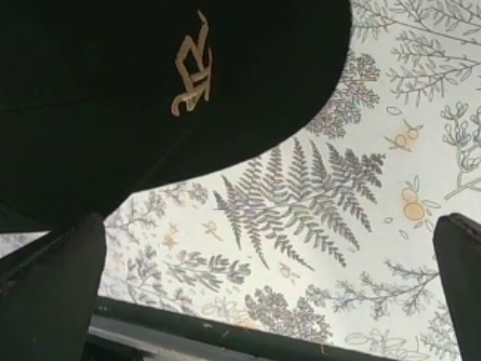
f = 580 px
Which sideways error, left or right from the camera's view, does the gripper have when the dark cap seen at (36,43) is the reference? right
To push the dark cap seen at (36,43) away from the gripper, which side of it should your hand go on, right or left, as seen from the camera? right
